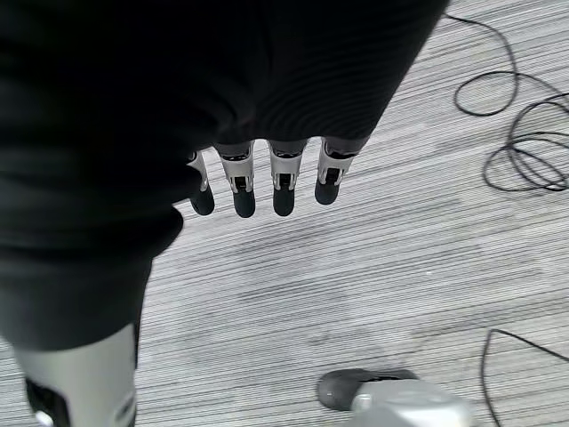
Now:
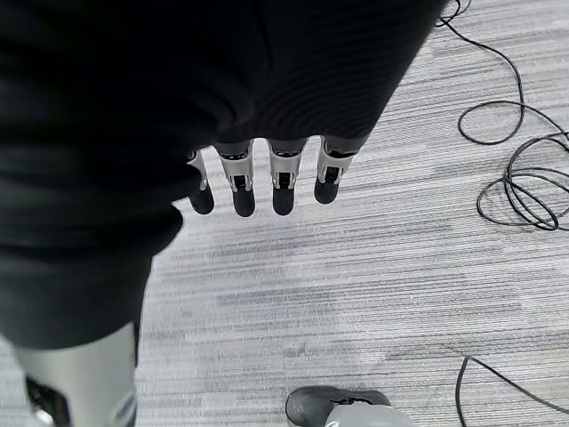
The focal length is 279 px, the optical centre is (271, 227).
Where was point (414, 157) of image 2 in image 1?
[414, 137]
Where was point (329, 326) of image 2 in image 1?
[350, 311]
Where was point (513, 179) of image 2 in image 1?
[517, 145]
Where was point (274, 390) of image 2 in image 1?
[304, 380]
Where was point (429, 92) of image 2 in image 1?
[422, 72]
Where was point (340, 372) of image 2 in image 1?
[367, 355]
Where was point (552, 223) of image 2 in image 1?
[563, 184]
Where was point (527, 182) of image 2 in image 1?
[532, 147]
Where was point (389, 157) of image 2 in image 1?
[389, 139]
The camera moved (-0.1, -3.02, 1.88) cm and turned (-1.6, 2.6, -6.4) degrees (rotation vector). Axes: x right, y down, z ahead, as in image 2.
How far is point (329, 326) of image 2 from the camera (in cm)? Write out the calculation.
In image 1: (350, 311)
Lens distortion: small
With the camera's turn undone = (350, 311) rotated by (1.6, -2.6, 6.4) degrees = (327, 309)
Disparity in y = 309 - 326 = -17 px
Pixels from centre = 309 - 227 = 82 px
Depth = (focal length * move down - pixels from centre * move ahead) / disparity = (279 * (-3.02) - 82 * 1.88) / (-17) = (-842.58 - 154.16) / (-17) = -996.74 / (-17) = 58.6 cm
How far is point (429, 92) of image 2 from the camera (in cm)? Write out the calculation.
In image 1: (422, 72)
Lens distortion: small
With the camera's turn undone = (422, 72) rotated by (1.6, -2.6, 6.4) degrees = (425, 83)
Disparity in y = 83 - 92 = -9 px, too small to triangulate
Depth by eye: about 68.2 cm
